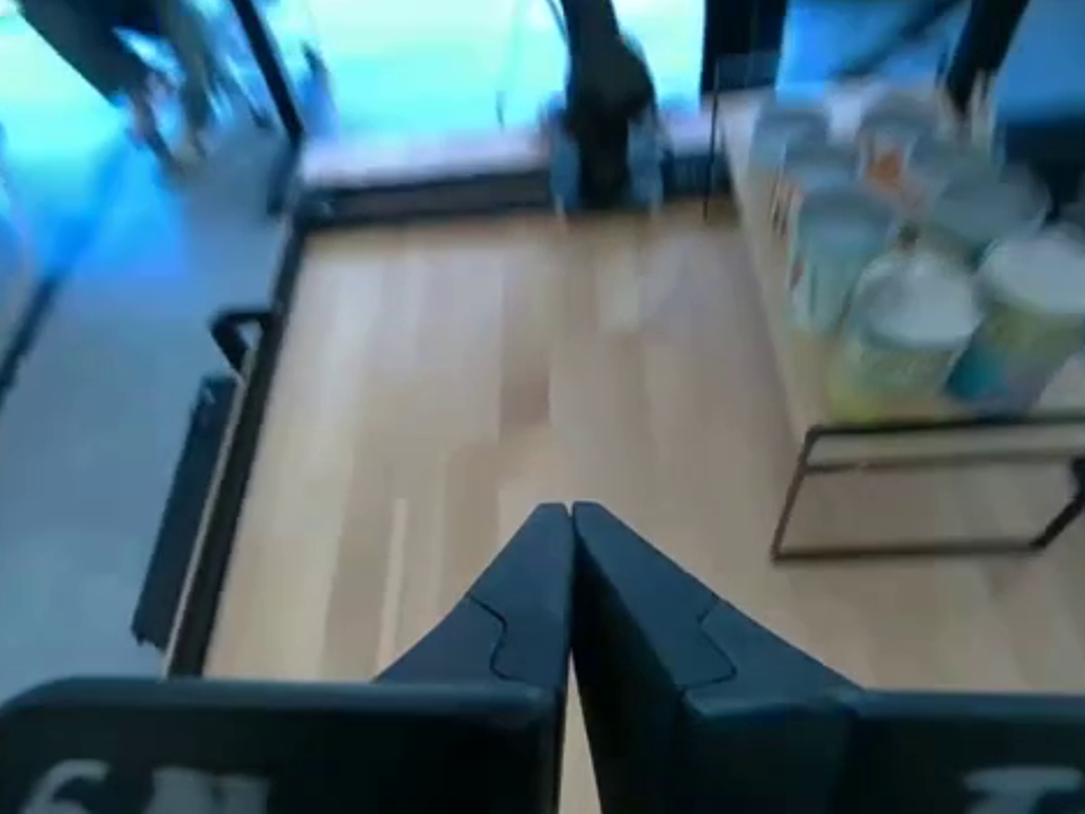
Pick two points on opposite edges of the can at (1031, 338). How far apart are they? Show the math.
Real size ≈ 11.0 cm
Edge pixels: (1012, 407), (1062, 228)
Apparent size = √((1062 - 1012)² + (407 - 228)²) = 186 px
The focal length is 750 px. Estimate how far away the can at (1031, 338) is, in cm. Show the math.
Distance = focal length · real size / apparent size = 750 · 11.0 / 186 = 44.4 cm
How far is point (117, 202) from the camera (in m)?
2.490
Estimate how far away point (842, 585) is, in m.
0.583
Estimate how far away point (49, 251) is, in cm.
238.2
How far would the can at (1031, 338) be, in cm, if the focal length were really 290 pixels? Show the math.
Distance = focal length · real size / apparent size = 290 · 11.0 / 186 = 17.2 cm
